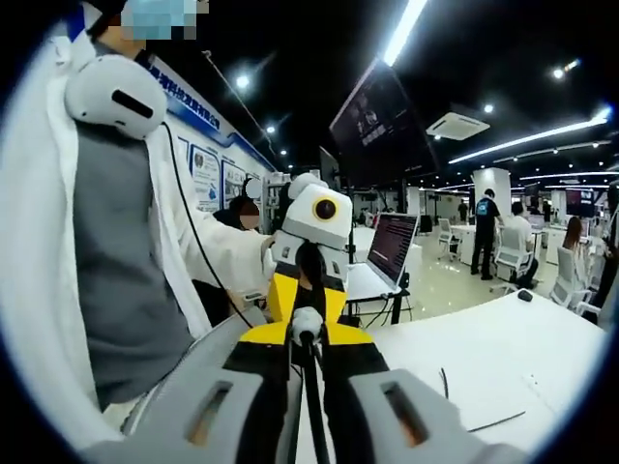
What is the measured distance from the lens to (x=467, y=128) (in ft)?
6.939

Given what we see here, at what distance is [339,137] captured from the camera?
87.0cm

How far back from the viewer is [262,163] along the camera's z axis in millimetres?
3992

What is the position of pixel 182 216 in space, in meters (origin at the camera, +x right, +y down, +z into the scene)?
(-0.232, -0.031, 0.318)

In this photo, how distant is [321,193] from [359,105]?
0.566 m

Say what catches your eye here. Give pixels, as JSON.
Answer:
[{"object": "black cable", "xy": [311, 405]}]

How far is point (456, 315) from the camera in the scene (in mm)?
596

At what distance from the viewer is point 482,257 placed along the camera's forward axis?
8.556 ft

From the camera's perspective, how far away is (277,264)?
179 mm

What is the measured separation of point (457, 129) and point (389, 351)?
10.981 feet

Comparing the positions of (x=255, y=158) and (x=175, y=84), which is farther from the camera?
(x=255, y=158)

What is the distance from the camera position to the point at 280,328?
101mm

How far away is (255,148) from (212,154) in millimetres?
1409

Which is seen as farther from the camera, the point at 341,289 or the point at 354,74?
the point at 354,74

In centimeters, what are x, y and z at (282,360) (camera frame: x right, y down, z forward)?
(-1.1, 5.2, 7.1)

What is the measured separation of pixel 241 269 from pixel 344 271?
0.201m

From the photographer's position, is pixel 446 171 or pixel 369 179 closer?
pixel 369 179

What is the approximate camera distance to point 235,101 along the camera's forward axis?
2361 mm
